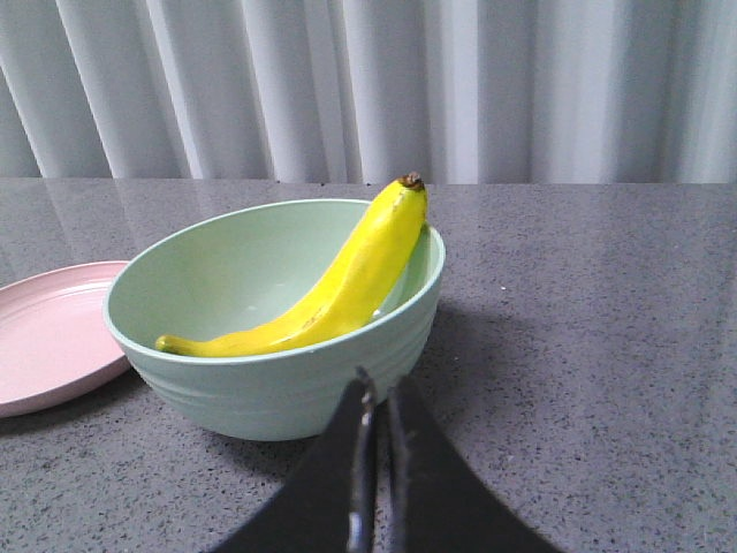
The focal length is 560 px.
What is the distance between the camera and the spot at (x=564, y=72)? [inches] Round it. 25 inches
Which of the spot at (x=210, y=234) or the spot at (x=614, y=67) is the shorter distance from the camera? the spot at (x=210, y=234)
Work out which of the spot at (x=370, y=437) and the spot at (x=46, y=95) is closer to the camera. the spot at (x=370, y=437)
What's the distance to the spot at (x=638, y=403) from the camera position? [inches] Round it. 13 inches
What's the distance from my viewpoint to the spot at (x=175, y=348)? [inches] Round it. 13 inches
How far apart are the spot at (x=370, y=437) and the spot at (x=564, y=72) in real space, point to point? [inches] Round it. 24 inches
